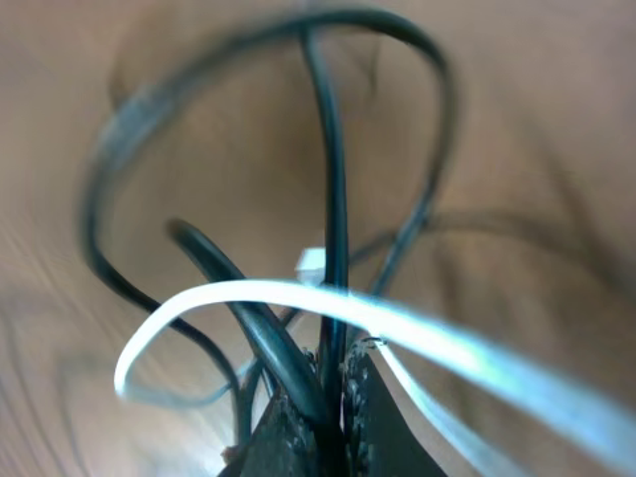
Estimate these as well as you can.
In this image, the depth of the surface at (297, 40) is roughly 378 mm.
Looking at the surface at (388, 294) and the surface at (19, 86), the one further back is the surface at (19, 86).
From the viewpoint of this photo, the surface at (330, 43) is 364 mm away.
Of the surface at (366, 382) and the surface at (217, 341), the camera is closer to the surface at (366, 382).
